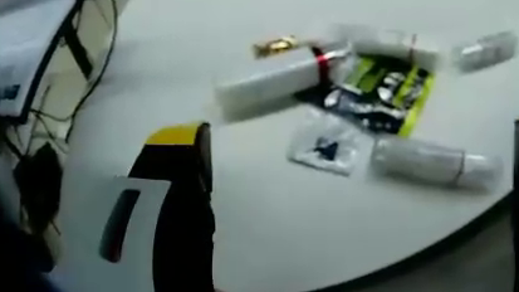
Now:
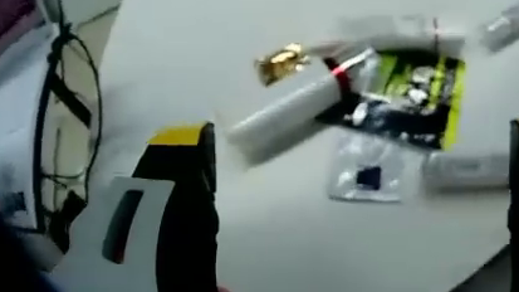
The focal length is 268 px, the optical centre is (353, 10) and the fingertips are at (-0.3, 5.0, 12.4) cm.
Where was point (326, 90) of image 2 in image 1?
[307, 73]
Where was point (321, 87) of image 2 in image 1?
[303, 69]
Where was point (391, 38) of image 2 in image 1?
[372, 44]
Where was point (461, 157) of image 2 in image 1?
[412, 149]
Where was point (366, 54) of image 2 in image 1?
[347, 51]
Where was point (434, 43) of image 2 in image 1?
[409, 54]
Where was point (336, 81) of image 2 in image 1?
[317, 67]
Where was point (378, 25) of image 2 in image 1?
[363, 33]
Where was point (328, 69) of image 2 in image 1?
[313, 55]
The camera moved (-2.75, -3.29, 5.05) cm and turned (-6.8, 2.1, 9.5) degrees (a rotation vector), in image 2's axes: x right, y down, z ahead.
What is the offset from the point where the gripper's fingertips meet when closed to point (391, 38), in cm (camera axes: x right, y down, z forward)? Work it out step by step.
Same point in image 1: (372, 44)
Lens distortion: small
Corrected for the turn = (372, 44) rotated by (6.8, -2.1, -9.5) degrees = (365, 9)
Shift in y = 9 - 38 = -29 px
Pixels from centre = 9 - 10 = -1 px
Depth = (focal length × move down - pixels from centre × move ahead) / shift = (268 × (-3.29) - (-1) × 5.05) / (-29) = (-881.72 - (-5.05)) / (-29) = -876.67 / (-29) = 30.2 cm
Right of the camera = (x - centre x) × depth / focal length = (391 - 353) × 30.2 / 268 = 4.3 cm
Down from the camera = (y - centre y) × depth / focal length = (38 - 10) × 30.2 / 268 = 3.2 cm
Offset = (right, down, depth) - fingertips = (4.3, 3.2, 30.2) - (-0.3, 5.0, 12.4) = (4.6, -1.8, 17.8) cm
Would closing now pinch that exact spot? no
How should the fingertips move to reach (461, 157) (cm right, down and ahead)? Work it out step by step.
Same point in image 1: (412, 149)
Lens distortion: too large to triangulate
Depth ≈ 17.7 cm
Right of the camera ≈ 8.6 cm
Down from the camera ≈ 11.7 cm
Offset = (right, down, depth) - fingertips = (8.6, 11.7, 17.7) - (-0.3, 5.0, 12.4) = (8.9, 6.7, 5.3) cm
Would closing now pinch that exact spot? no
